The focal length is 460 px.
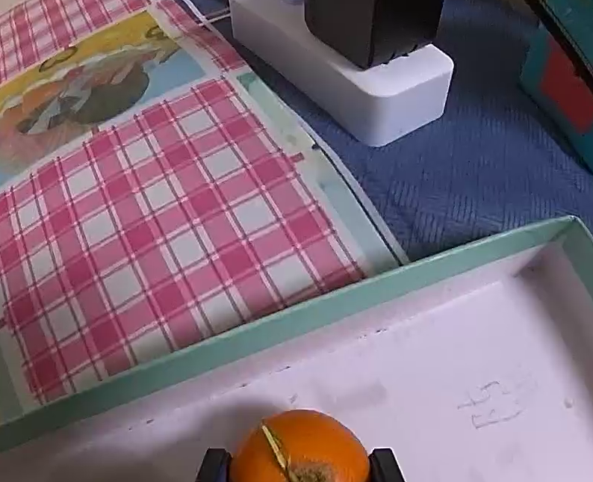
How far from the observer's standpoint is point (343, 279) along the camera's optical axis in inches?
5.81

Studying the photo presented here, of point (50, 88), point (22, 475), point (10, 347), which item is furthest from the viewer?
point (50, 88)

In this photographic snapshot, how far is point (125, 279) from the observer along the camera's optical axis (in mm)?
149

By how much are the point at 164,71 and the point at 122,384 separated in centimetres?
14.9

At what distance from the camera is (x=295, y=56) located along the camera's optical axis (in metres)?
0.188

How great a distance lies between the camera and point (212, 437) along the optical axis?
4.82 inches

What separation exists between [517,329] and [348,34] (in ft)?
0.396

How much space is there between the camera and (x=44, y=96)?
0.210 meters

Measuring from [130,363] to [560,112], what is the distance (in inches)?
8.08

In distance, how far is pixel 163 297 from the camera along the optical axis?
0.478 feet

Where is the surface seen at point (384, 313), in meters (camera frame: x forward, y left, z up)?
(0.130, -0.025, -0.021)

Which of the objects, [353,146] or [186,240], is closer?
[186,240]

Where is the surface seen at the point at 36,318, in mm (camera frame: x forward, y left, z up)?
(143, 93, -23)

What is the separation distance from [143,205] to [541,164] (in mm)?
160

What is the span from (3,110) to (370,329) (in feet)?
0.749

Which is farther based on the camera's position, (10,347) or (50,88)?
(50,88)

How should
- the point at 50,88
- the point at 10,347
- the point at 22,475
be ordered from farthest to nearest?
the point at 50,88 > the point at 10,347 > the point at 22,475

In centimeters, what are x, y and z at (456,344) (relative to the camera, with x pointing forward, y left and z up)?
(13.4, -5.0, -3.1)

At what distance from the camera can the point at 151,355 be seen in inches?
5.42

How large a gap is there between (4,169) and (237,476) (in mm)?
171

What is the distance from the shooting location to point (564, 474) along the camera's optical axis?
0.361 ft

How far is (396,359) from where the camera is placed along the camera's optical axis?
0.132m

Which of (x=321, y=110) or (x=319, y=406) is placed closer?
(x=319, y=406)
